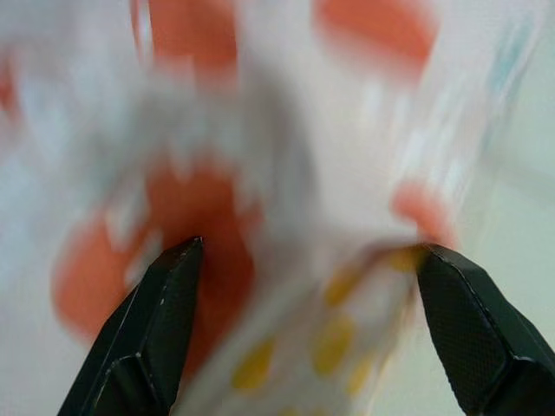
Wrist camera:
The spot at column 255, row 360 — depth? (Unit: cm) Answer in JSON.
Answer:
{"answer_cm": 9.8}
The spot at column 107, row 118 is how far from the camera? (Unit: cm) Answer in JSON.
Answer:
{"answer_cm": 8.9}
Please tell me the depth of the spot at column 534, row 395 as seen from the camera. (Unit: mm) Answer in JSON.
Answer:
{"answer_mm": 67}
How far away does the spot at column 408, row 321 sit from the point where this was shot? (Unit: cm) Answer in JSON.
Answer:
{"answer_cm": 10.4}
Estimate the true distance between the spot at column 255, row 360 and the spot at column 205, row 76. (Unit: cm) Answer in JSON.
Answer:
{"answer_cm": 7.8}
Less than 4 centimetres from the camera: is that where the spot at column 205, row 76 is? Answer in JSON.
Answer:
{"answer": false}
